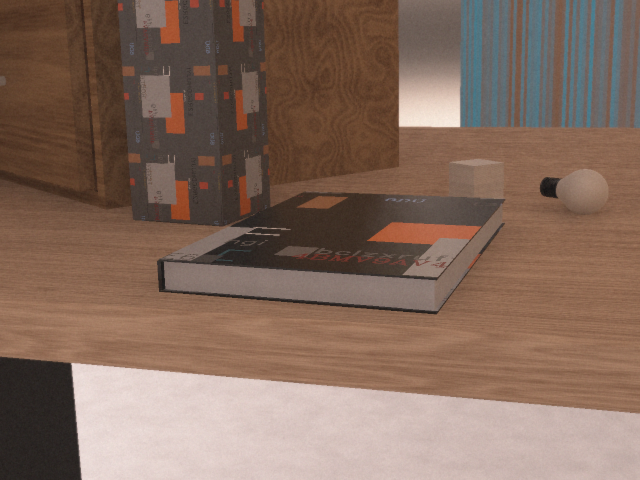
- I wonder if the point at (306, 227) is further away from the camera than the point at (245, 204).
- no
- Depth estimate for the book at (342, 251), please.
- Along the camera's viewing axis, the book at (342, 251) is 0.439 meters out.
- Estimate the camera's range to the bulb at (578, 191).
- The z-distance from the camera to the bulb at (578, 191) is 0.582 meters.
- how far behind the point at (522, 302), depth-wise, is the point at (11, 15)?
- In this image, the point at (11, 15) is behind the point at (522, 302) by roughly 0.303 meters.
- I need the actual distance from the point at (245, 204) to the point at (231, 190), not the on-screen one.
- distance from the point at (245, 204) to the point at (231, 190) is roughly 0.022 meters
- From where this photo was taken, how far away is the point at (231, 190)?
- The camera depth at the point at (231, 190) is 0.592 meters.
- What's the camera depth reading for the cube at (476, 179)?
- The camera is separated from the cube at (476, 179) by 0.636 meters.
